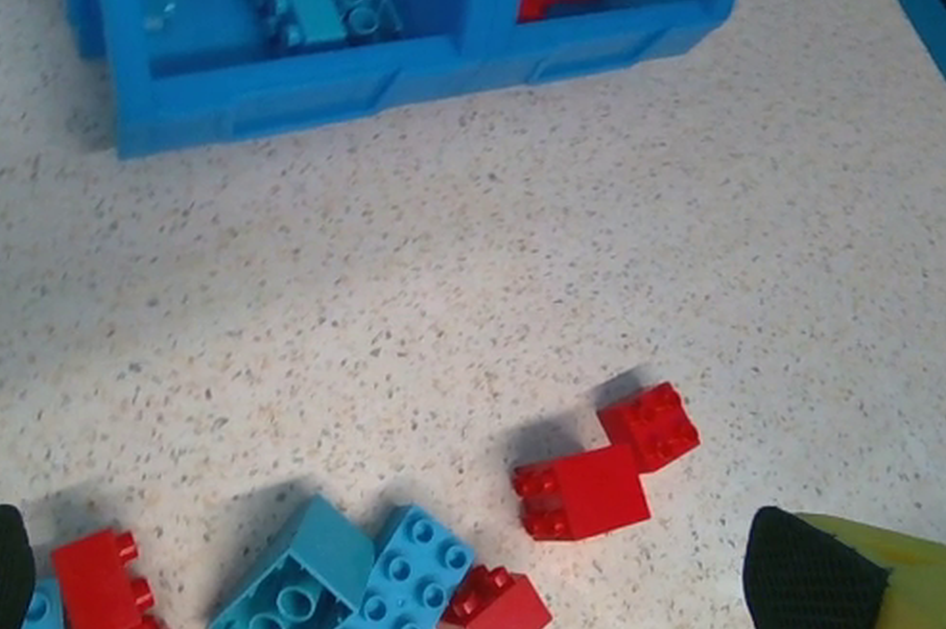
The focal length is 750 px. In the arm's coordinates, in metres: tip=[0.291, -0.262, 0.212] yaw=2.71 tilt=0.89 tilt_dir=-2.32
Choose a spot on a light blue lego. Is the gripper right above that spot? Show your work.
Light blue lego: pixel (286, 599)
Going straight down, the gripper lands at: (191, 552)
Offset right in the image ≈ 0.031 m
Offset up in the image ≈ -0.014 m
Image right, in the arm's axes = (cos(yaw), sin(yaw)) = (cos(2.71), sin(2.71)) = (-0.908, 0.418)
Image up, in the arm's axes = (-sin(yaw), cos(yaw)) = (-0.418, -0.908)
Move = offset right × image right + offset up × image up = 0.031 × (-0.908, 0.418) + (-0.014) × (-0.418, -0.908) = (-0.022, 0.026) m
New position = tip + move = (0.291, -0.262) + (-0.022, 0.026) = (0.269, -0.236) m
Distance to move = √((-0.022)² + 0.026²) = 0.034 m
Lined up (within 0.02 m)? 0.034 ≥ 0.02, so no
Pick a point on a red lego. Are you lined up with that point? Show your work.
Red lego: pixel (586, 493)
Going straight down, the gripper lands at: (191, 552)
Offset right in the image ≈ 0.147 m
Offset up in the image ≈ 0.023 m
Image right, in the arm's axes = (cos(yaw), sin(yaw)) = (cos(2.71), sin(2.71)) = (-0.908, 0.418)
Image up, in the arm's axes = (-sin(yaw), cos(yaw)) = (-0.418, -0.908)
Move = offset right × image right + offset up × image up = 0.147 × (-0.908, 0.418) + 0.023 × (-0.418, -0.908) = (-0.143, 0.041) m
New position = tip + move = (0.291, -0.262) + (-0.143, 0.041) = (0.148, -0.221) m
Distance to move = √((-0.143)² + 0.041²) = 0.149 m
Lined up (within 0.02 m)? 0.149 ≥ 0.02, so no
